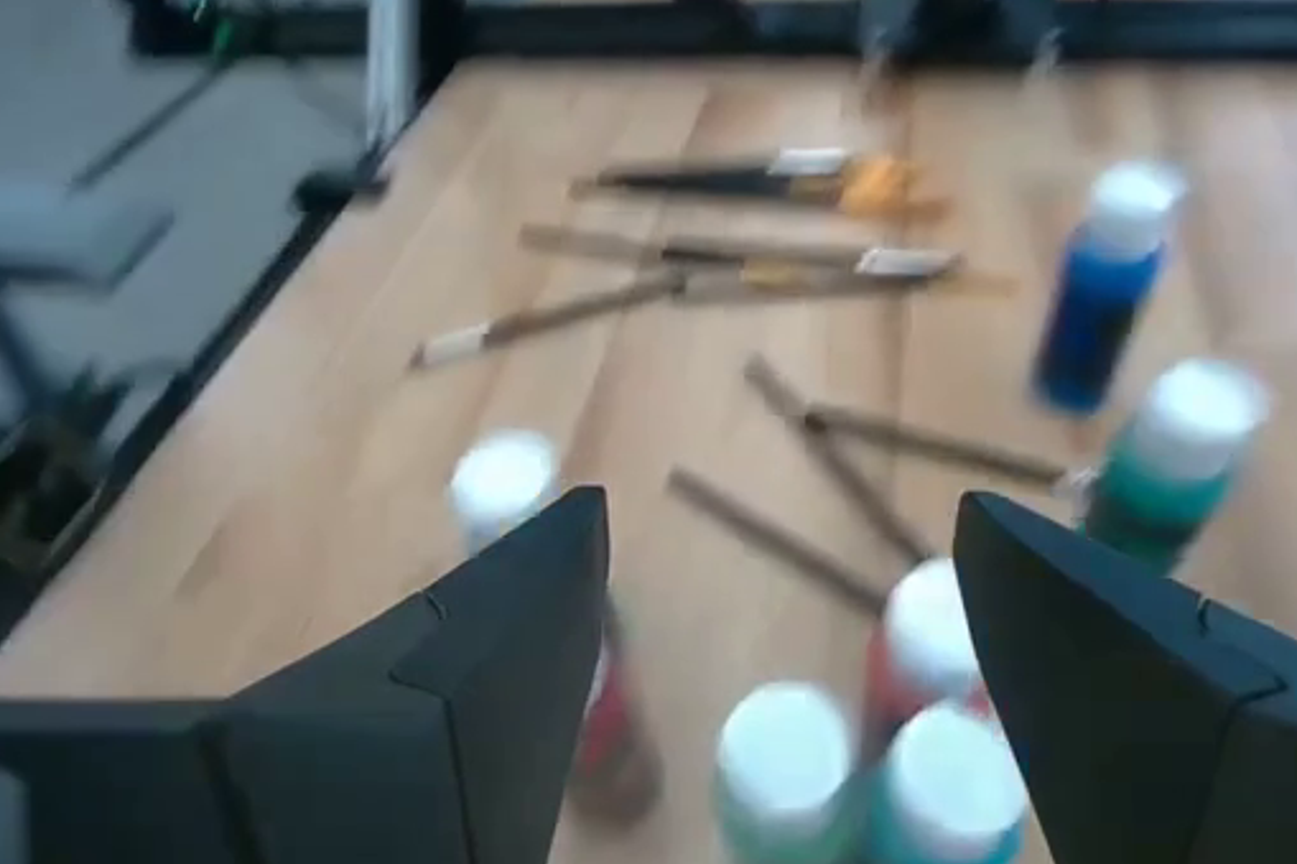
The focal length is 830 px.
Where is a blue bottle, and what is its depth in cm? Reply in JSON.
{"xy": [1117, 243], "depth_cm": 28.9}
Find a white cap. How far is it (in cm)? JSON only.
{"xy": [783, 740], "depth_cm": 16.9}
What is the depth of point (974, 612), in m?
0.100
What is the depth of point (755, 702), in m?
0.176
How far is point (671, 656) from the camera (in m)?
0.290
